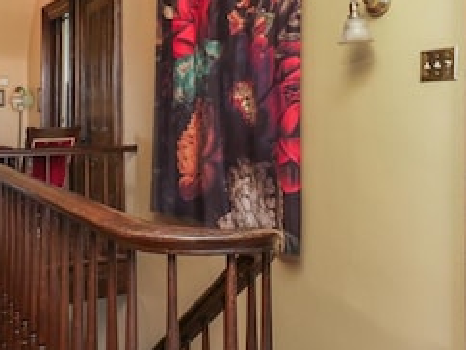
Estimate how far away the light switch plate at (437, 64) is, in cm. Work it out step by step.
Edge pixels: (419, 64), (455, 64)
Real size: about 12.5 cm
Size in pixels = 455 - 419 = 36 px
Focal length: about 620 px
Depth = focal length * real size / size in pixels = 620 * 12.5 / 36 = 215.3 cm
